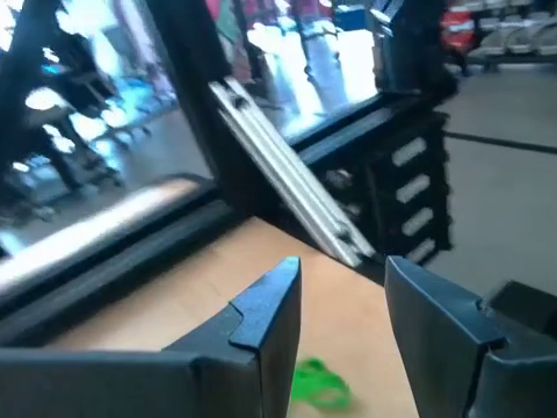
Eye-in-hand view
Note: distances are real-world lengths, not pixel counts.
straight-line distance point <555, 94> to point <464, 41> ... 145.8 cm
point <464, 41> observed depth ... 340.4 cm
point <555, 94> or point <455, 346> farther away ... Point <555, 94>
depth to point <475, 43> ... 335.1 cm
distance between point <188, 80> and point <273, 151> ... 7.3 cm
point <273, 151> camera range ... 24.0 cm
